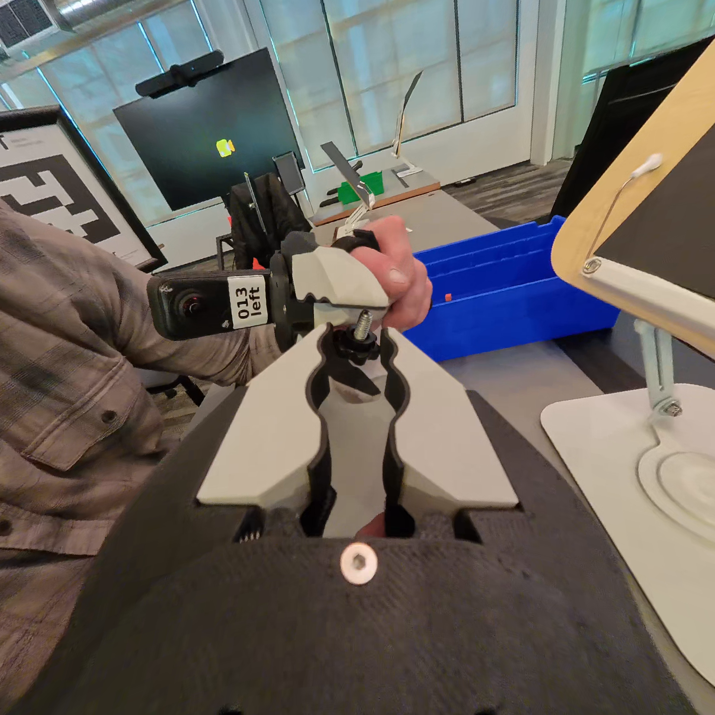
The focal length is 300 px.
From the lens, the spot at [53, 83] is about 149 inches away.
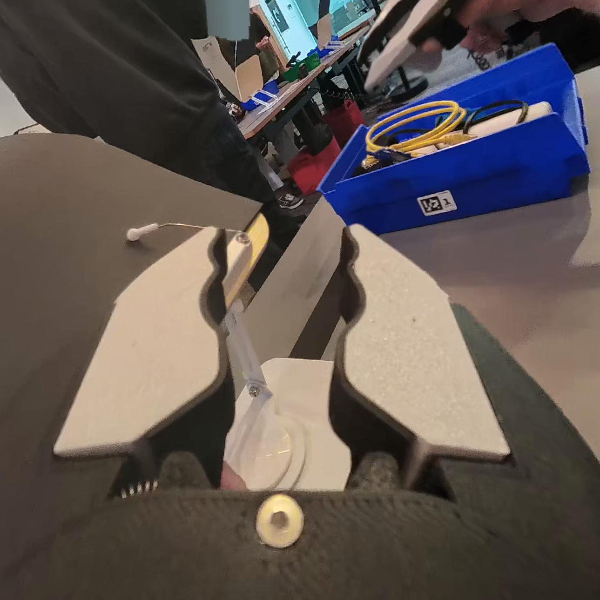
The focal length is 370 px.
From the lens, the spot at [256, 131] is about 85 inches away.
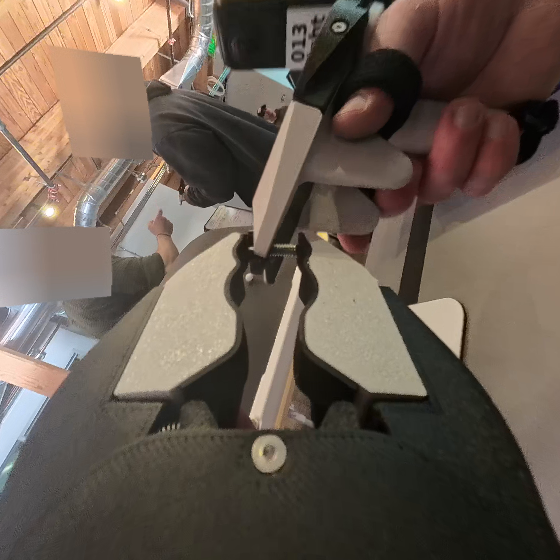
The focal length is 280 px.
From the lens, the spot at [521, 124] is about 5 inches away.
